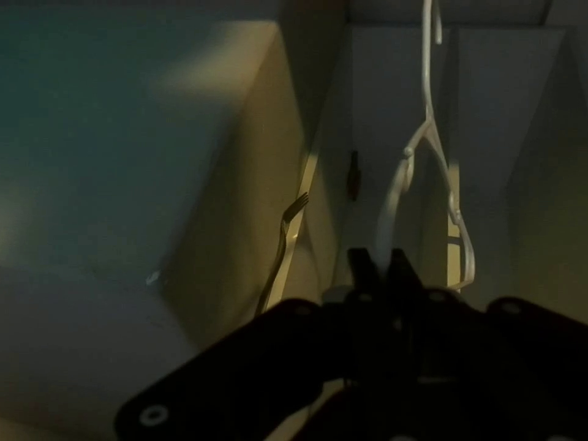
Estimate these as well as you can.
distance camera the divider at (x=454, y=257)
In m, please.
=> 0.499
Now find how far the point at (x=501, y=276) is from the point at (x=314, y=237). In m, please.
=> 0.512
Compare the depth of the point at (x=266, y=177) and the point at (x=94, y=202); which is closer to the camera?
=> point at (x=94, y=202)
